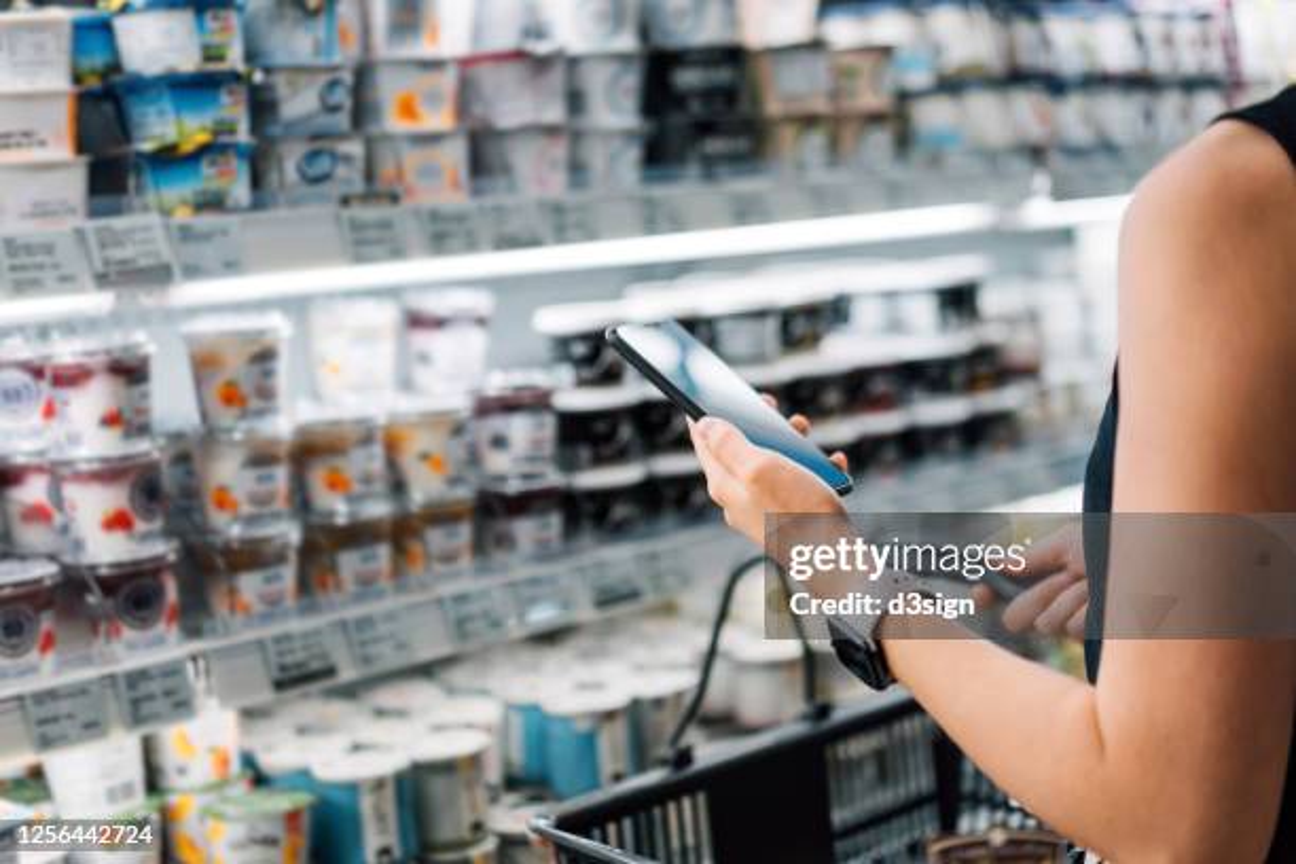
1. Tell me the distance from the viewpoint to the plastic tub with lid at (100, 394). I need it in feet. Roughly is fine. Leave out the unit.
6
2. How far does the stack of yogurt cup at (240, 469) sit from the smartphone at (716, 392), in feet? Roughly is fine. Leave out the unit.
2
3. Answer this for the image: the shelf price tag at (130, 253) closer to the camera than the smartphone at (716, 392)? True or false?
false
